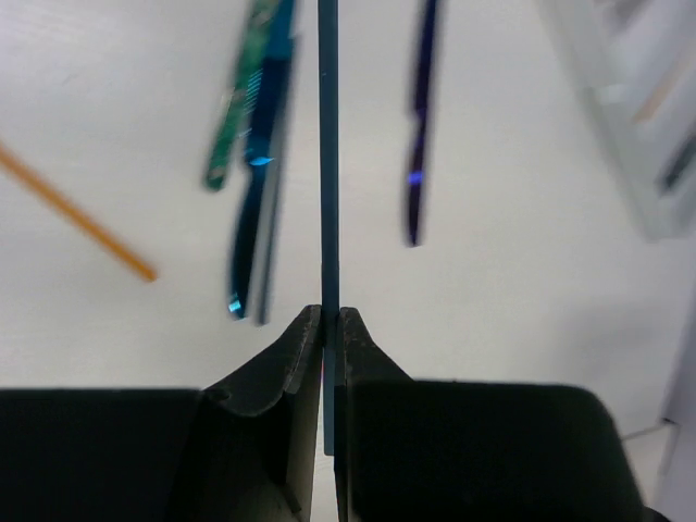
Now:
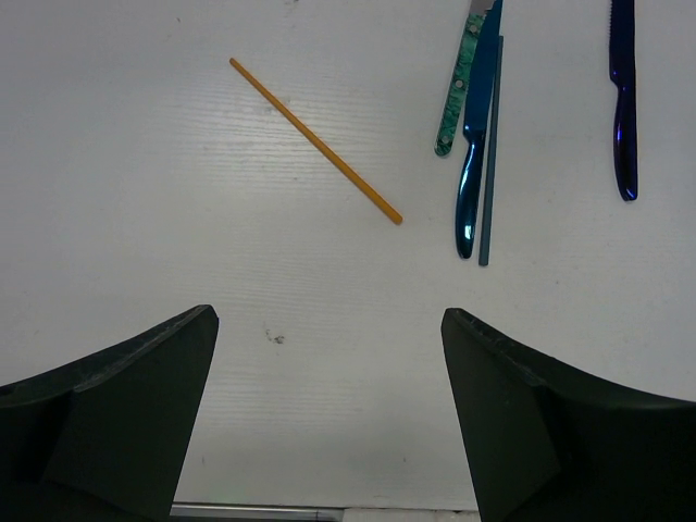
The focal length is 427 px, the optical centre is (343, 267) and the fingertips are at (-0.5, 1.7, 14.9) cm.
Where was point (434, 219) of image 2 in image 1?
[201, 270]
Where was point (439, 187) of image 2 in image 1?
[209, 233]
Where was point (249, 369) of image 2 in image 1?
out of view
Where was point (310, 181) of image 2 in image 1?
out of view
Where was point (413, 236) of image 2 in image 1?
[173, 295]
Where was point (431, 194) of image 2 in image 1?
[197, 241]
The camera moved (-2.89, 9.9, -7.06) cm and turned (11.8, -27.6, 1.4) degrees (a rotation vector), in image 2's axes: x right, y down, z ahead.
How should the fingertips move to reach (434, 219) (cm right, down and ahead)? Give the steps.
Same point in image 1: (201, 270)
Lens distortion: small
Corrected for the turn = (201, 270) rotated by (-11.8, 27.6, -1.4) degrees = (413, 360)
Disparity in y = 360 - 219 = 141 px
Pixels from centre = 360 - 267 = 93 px
Depth = (focal length × move down - pixels from centre × move ahead) / disparity = (427 × 9.9 - 93 × (-7.06)) / 141 = (4227.3 - (-656.58)) / 141 = 4883.88 / 141 = 34.6 cm
Right of the camera = (x - centre x) × depth / focal length = (434 - 343) × 34.6 / 427 = 7.4 cm
Down from the camera = (y - centre y) × depth / focal length = (219 - 267) × 34.6 / 427 = -3.9 cm
From the fingertips = (right, down, depth) - fingertips = (7.4, -3.9, 34.6) - (-0.5, 1.7, 14.9) = (7.9, -5.6, 19.7) cm
Between the fingers? no
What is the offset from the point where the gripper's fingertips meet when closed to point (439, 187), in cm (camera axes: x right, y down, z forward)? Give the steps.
Same point in image 1: (209, 233)
Lens distortion: small
Corrected for the turn = (209, 233) rotated by (-11.8, 27.6, -1.4) degrees = (421, 323)
Disparity in y = 323 - 187 = 136 px
Pixels from centre = 323 - 267 = 56 px
Depth = (focal length × move down - pixels from centre × move ahead) / disparity = (427 × 9.9 - 56 × (-7.06)) / 136 = (4227.3 - (-395.36)) / 136 = 4622.66 / 136 = 34.0 cm
Right of the camera = (x - centre x) × depth / focal length = (439 - 343) × 34.0 / 427 = 7.6 cm
Down from the camera = (y - centre y) × depth / focal length = (187 - 267) × 34.0 / 427 = -6.4 cm
From the fingertips = (right, down, depth) - fingertips = (7.6, -6.4, 34.0) - (-0.5, 1.7, 14.9) = (8.1, -8.1, 19.1) cm
Between the fingers? no
